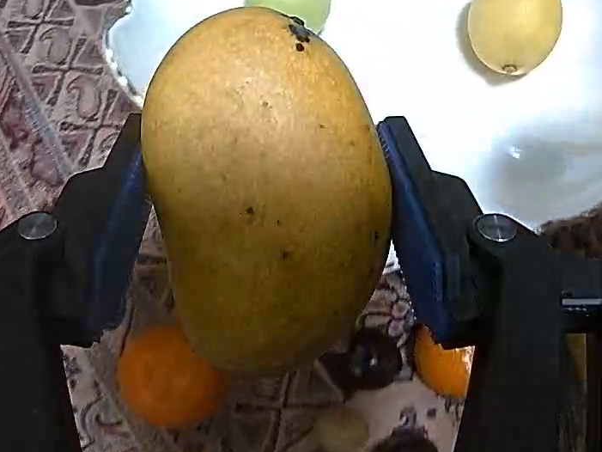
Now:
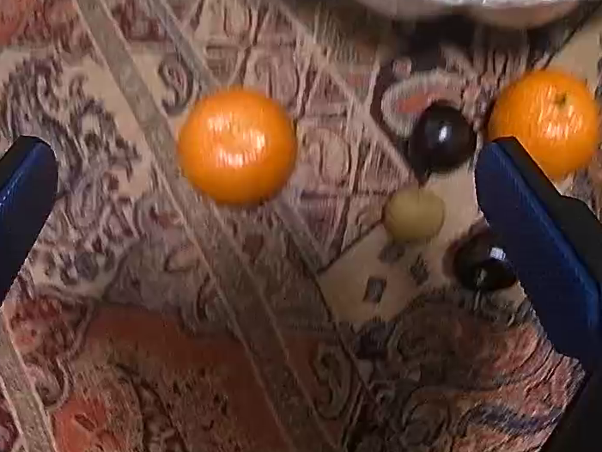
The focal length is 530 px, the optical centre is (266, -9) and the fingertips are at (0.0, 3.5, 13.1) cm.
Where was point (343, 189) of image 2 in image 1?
[274, 402]
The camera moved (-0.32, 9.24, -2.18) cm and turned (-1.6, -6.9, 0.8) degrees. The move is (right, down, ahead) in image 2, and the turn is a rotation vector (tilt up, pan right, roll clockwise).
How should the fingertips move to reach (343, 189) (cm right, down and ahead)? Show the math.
Match in image 1: (274, 402)
Lens distortion: too large to triangulate
Estimated depth ≈ 20.2 cm
Right of the camera ≈ 3.1 cm
Down from the camera ≈ 8.0 cm
From the fingertips = (right, down, depth) − fingertips = (3.1, 8.0, 20.2) − (0.0, 3.5, 13.1) = (3.1, 4.5, 7.1) cm
Would closing now pinch that exact spot? no
